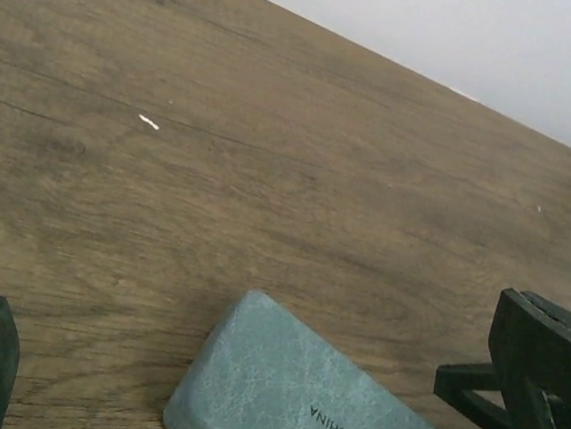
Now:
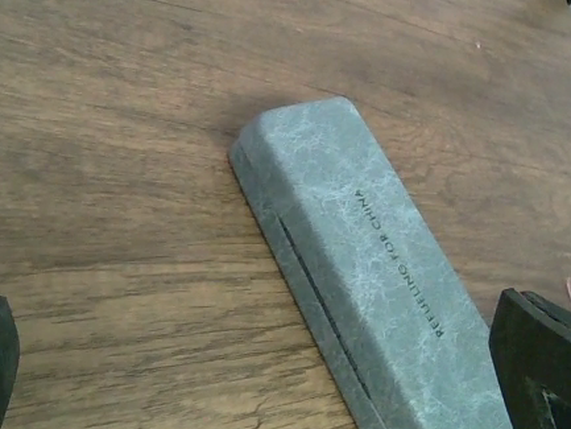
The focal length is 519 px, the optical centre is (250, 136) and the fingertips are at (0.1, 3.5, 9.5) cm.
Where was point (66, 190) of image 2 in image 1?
[240, 283]
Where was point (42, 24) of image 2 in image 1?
[222, 169]
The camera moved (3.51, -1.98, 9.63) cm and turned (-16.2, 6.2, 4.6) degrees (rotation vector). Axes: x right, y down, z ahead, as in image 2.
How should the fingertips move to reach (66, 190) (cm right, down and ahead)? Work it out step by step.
Match in image 1: (240, 283)
Lens distortion: small
With the camera's turn undone = (240, 283) rotated by (16.2, -6.2, -4.6) degrees = (190, 136)
Disparity in x = 190 − 66 = 124 px
Pixels from centre = 190 − 250 = -60 px
Depth = (focal length × move right − pixels from centre × move ahead) ÷ disparity = (519 × 3.51 − (-60) × 9.63) ÷ 124 = (1821.69 − (-577.8)) ÷ 124 = 2399.49 ÷ 124 = 19.4 cm
Right of the camera = (x − centre x) × depth ÷ focal length = (66 − 250) × 19.4 ÷ 519 = -6.9 cm
Down from the camera = (y − centre y) × depth ÷ focal length = (190 − 136) × 19.4 ÷ 519 = 2.0 cm
From the fingertips = (right, down, depth) − fingertips = (-6.9, 2.0, 19.4) − (0.1, 3.5, 9.5) = (-7.0, -1.5, 9.9) cm
Between the fingers? no
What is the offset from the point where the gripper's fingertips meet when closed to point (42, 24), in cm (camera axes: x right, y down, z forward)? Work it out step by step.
Match in image 1: (222, 169)
Lens distortion: small
With the camera's turn undone = (222, 169) rotated by (16.2, -6.2, -4.6) degrees = (160, 24)
Disparity in x = 160 − 42 = 118 px
Pixels from centre = 160 − 250 = -90 px
Depth = (focal length × move right − pixels from centre × move ahead) ÷ disparity = (519 × 3.51 − (-90) × 9.63) ÷ 118 = (1821.69 − (-866.7)) ÷ 118 = 2688.39 ÷ 118 = 22.8 cm
Right of the camera = (x − centre x) × depth ÷ focal length = (42 − 250) × 22.8 ÷ 519 = -9.1 cm
Down from the camera = (y − centre y) × depth ÷ focal length = (24 − 136) × 22.8 ÷ 519 = -4.9 cm
From the fingertips = (right, down, depth) − fingertips = (-9.1, -4.9, 22.8) − (0.1, 3.5, 9.5) = (-9.2, -8.4, 13.3) cm
Between the fingers? no
